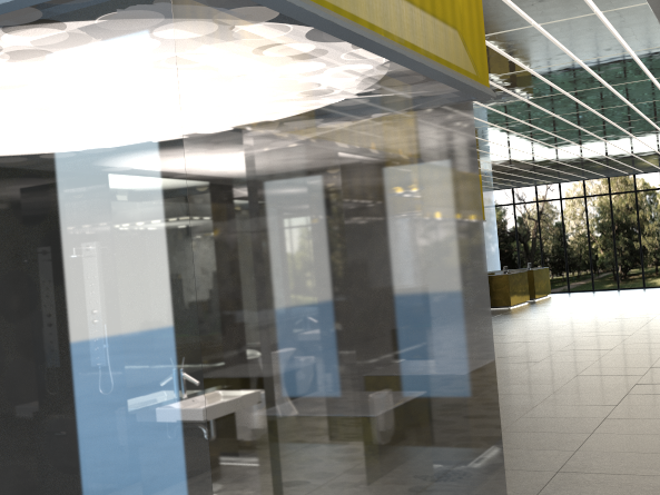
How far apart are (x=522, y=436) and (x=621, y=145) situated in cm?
2376

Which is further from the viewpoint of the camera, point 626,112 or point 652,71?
point 626,112

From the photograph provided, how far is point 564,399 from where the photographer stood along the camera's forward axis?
1668 centimetres

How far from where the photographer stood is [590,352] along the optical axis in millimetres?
23749

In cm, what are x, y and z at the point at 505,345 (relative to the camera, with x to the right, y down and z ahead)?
(460, 266, 2671)

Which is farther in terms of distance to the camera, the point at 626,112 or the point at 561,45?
the point at 626,112

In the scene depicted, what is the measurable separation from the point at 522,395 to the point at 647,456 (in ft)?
17.9

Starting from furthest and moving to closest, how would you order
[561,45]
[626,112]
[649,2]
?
[626,112], [561,45], [649,2]

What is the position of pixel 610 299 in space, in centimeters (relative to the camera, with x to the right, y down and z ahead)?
(1205, 232, 4430)

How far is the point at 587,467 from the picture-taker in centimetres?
1154

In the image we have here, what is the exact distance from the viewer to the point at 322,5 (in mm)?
5057

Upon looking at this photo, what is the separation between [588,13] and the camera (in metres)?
14.6

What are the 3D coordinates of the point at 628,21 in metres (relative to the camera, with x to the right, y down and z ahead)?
(4.44, -3.43, 15.43)

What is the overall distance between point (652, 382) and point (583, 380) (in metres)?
1.22

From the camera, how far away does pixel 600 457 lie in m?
12.0

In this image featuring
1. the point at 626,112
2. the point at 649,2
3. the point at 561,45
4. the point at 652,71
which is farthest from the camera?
the point at 626,112

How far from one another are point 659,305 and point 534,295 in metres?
9.86

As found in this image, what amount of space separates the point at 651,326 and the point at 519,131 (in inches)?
274

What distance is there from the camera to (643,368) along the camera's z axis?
20097 millimetres

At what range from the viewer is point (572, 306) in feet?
136

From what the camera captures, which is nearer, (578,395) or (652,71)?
(578,395)

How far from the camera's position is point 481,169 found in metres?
40.1

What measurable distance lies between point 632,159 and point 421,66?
124ft
